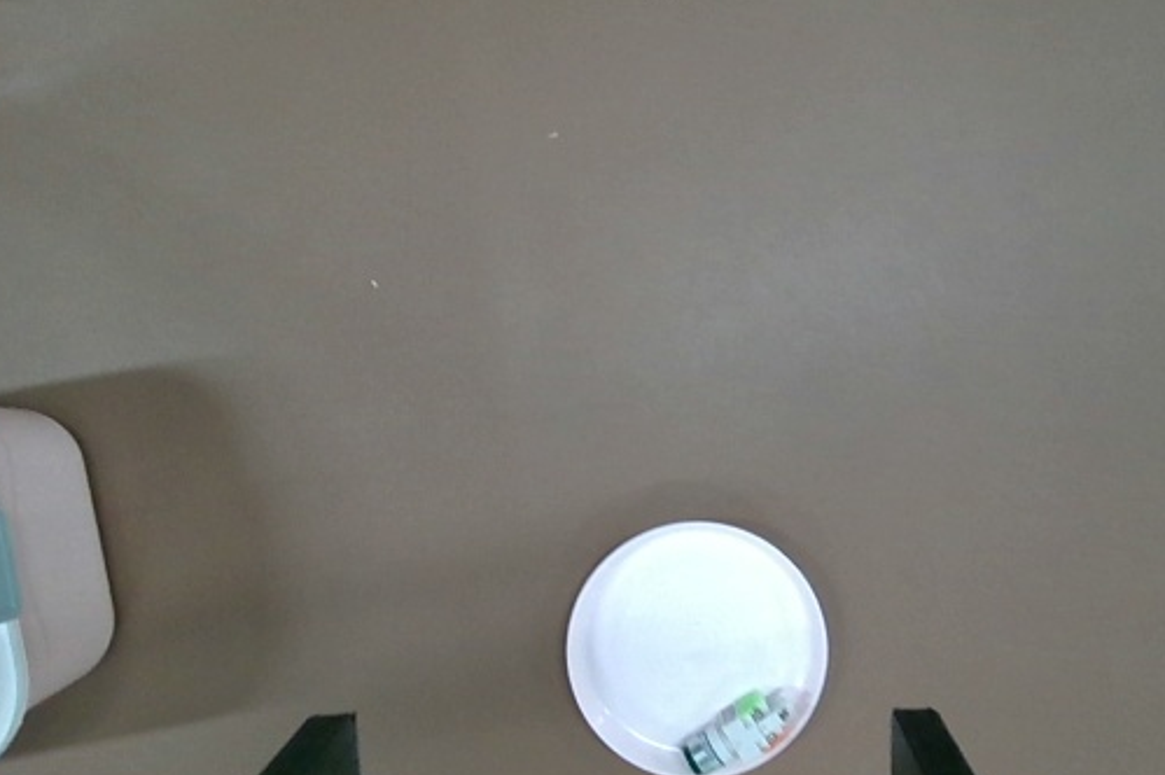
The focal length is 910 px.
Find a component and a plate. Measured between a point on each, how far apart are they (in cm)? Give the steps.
Component: pixel (745, 727), depth ≈ 63.3 cm
Plate: pixel (668, 631), depth ≈ 65.4 cm
Offset across the image ≈ 8.3 cm
Depth offset = 65.4 - 63.3 = 2.1 cm
Total distance = √(offset across the image² + depth offset²) = √(8.3² + 2.1²) = 8.6 cm
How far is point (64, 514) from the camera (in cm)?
60.3
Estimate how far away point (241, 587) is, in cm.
65.2
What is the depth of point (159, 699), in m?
0.652
